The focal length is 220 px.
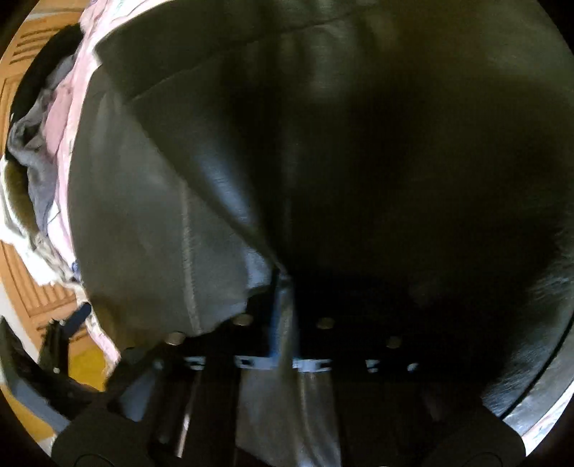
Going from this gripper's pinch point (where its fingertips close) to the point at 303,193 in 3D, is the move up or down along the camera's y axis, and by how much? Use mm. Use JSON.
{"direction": "up", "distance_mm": 50}

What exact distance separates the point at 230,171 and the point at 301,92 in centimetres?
5.4

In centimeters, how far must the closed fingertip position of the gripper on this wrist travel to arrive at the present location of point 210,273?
5.1

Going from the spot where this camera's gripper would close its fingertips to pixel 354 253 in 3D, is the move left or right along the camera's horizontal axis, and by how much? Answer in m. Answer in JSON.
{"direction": "right", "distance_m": 0.033}

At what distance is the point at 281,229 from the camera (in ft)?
0.368

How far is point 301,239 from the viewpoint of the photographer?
112mm

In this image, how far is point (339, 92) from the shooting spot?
0.286ft

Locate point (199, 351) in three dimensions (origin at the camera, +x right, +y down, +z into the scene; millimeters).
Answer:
(-31, 46, 64)

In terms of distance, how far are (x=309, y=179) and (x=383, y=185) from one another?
0.035 meters

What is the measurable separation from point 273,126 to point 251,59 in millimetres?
41

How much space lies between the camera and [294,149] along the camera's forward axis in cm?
9.9

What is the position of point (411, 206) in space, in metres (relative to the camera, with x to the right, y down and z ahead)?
(0.060, -0.008, 0.095)

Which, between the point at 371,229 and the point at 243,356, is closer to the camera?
the point at 243,356

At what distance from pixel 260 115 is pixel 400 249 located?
9.7 centimetres

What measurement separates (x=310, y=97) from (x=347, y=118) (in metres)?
0.020

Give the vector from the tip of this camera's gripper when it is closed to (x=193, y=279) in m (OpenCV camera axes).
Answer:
(-0.065, 0.002, 0.008)

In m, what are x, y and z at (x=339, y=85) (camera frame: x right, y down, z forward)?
(0.024, -0.063, 0.086)

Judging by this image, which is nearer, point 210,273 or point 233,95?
point 233,95

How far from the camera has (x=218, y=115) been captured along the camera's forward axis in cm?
10.2

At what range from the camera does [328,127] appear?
3.67 inches

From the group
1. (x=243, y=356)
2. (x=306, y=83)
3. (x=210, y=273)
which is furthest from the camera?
(x=210, y=273)

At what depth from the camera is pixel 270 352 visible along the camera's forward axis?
6.6cm

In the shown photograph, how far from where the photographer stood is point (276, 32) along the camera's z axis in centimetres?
8.3

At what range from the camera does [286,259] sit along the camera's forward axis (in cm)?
11.6

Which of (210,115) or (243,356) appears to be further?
(210,115)

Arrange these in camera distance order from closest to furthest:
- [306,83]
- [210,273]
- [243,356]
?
[243,356] < [306,83] < [210,273]

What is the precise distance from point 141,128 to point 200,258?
0.326 ft
